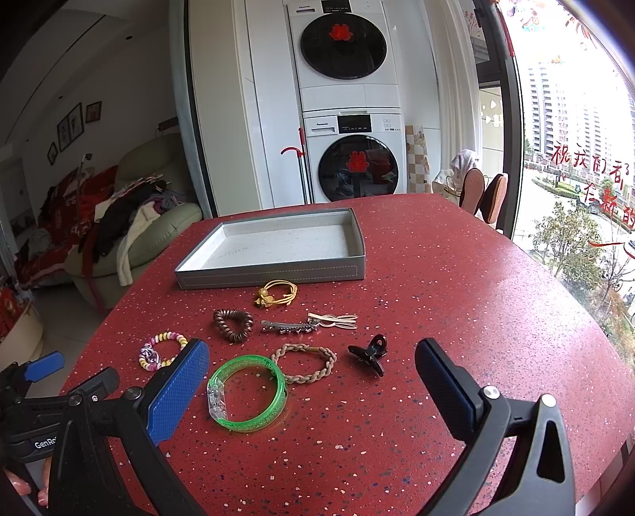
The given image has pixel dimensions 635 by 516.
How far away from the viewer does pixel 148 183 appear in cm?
112.7

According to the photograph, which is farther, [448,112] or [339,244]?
[448,112]

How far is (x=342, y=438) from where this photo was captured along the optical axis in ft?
0.496

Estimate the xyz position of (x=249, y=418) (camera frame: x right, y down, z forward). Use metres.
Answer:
(-0.052, 0.123, 0.174)

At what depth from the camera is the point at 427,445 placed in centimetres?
13.1

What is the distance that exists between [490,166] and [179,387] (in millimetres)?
1950

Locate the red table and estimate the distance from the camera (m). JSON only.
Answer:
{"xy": [456, 278], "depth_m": 0.298}

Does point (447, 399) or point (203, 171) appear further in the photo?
point (203, 171)

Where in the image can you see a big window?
(575, 158)

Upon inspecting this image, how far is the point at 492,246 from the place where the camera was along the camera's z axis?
35.3 centimetres

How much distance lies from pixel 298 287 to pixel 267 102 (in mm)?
1360

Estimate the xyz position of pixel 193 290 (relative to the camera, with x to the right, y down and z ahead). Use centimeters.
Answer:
(-18.5, 3.1, 35.4)

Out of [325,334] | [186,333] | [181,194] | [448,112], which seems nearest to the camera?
[325,334]

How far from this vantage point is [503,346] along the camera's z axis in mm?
187

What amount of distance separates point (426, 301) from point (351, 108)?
132.1 centimetres

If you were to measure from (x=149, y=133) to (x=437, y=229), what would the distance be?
2.493 meters

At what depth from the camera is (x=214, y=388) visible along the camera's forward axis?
187 mm

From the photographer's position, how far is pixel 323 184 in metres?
1.416

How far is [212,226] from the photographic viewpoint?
2.057 ft
